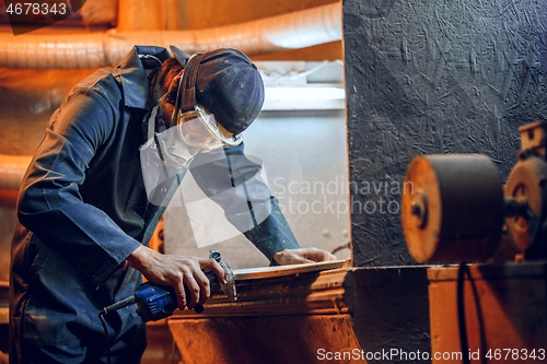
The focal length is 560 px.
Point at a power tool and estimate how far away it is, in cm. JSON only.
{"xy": [166, 297], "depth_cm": 126.7}
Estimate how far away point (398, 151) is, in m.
1.199
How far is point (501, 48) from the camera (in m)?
1.221
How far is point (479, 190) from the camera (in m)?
0.845
